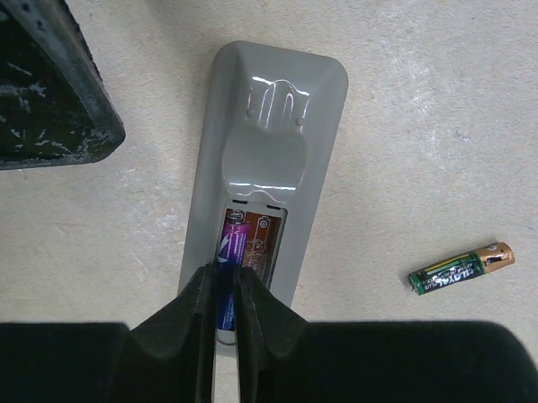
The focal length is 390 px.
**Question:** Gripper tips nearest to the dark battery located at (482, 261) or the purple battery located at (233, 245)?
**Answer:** the purple battery

